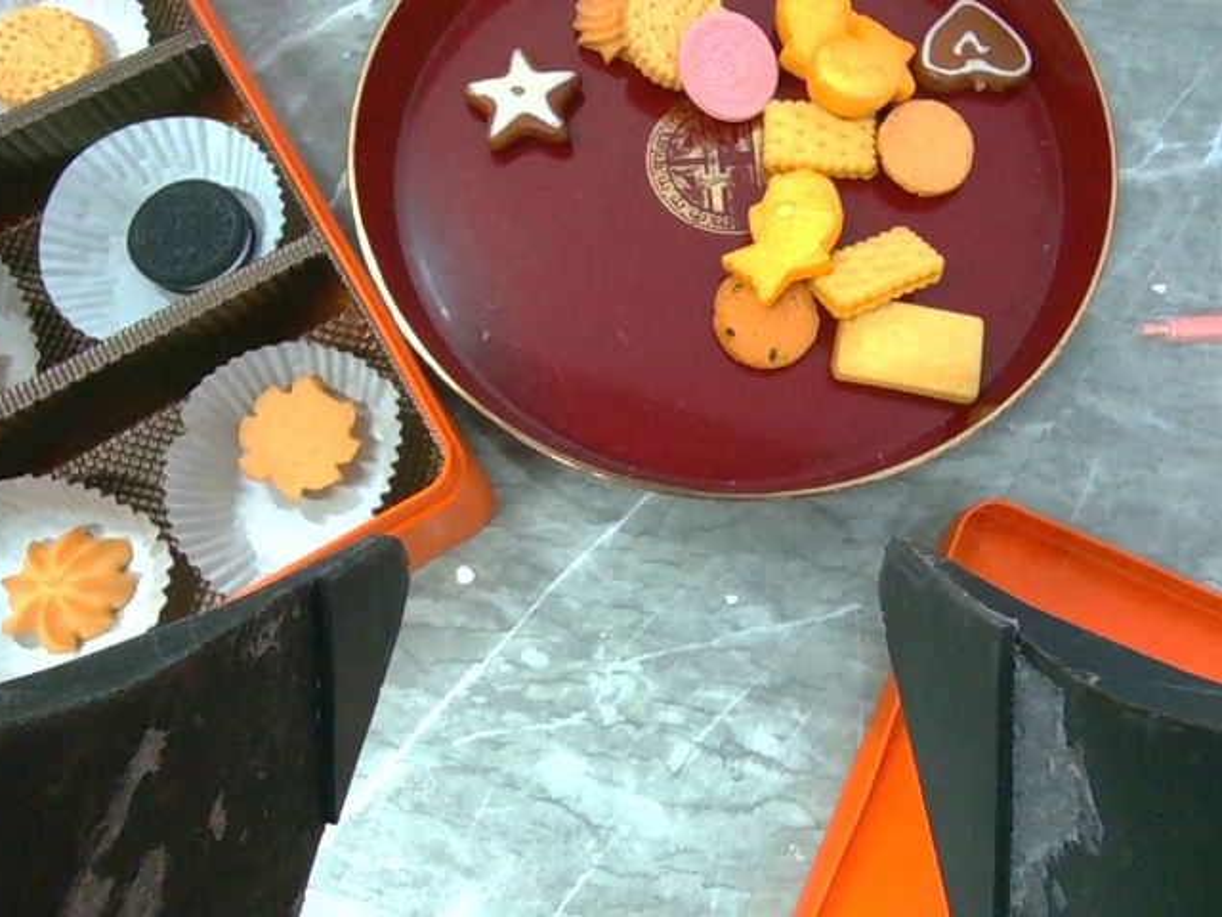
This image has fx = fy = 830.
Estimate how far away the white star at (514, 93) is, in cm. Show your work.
Real size ≈ 3.7 cm
Endpoints: (475, 98), (562, 87)
Apparent size = sqrt((562 - 475)^2 + (98 - 87)^2) = 88 px
Distance from the camera = focal length * real size / apparent size = 830 * 3.7 / 88 = 34.9 cm
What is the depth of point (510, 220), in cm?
33.8
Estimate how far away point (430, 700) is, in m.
0.291
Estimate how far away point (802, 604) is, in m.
0.302
